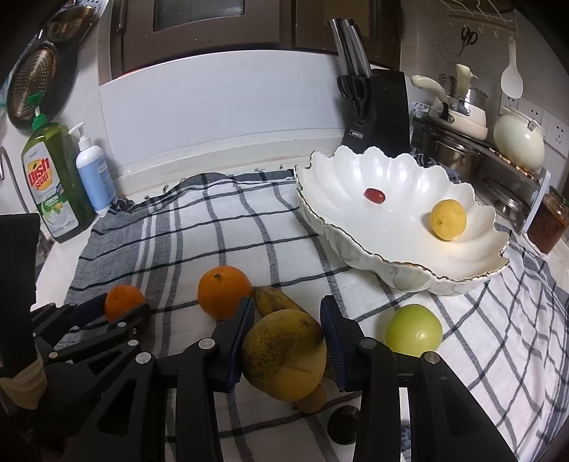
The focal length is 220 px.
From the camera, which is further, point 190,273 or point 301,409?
point 190,273

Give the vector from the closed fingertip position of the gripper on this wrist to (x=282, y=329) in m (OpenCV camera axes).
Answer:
(-0.003, -0.001, -0.044)

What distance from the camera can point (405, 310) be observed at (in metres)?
0.142

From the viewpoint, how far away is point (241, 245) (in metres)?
0.254

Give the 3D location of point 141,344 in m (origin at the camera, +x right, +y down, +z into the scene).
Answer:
(-0.133, 0.091, 0.152)

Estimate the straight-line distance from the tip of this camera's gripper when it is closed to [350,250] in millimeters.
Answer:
69

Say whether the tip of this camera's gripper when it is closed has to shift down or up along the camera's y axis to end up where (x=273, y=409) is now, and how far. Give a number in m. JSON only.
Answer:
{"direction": "down", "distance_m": 0.081}

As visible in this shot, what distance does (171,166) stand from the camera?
377mm

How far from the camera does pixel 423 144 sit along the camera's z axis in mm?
455

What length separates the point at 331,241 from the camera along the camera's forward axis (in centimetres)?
19.2

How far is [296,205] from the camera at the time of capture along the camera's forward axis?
12.39 inches

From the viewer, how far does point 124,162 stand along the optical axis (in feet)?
1.103

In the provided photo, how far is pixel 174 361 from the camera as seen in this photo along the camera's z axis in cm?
6.5

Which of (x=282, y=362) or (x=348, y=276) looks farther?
(x=348, y=276)

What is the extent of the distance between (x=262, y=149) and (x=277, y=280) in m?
0.325

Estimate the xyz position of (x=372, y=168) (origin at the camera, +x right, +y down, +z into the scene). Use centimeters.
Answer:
(14.1, -12.6, 33.1)

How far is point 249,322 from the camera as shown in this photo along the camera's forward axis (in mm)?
100

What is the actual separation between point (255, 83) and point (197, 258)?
35.4 centimetres

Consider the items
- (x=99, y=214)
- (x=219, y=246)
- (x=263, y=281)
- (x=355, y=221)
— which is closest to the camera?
(x=263, y=281)

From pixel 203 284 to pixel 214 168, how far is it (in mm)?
322

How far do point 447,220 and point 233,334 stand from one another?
0.275m

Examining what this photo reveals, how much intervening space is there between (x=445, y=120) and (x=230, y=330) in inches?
23.69

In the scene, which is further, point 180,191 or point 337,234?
point 180,191

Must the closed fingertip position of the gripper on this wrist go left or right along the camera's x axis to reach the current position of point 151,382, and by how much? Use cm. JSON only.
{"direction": "left", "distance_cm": 4.6}

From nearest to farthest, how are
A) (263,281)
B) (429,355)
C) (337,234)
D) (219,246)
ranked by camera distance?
(429,355)
(337,234)
(263,281)
(219,246)

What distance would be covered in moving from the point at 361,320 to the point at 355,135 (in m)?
0.392

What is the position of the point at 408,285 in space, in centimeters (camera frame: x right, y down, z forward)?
(9.7, 3.3, 15.5)
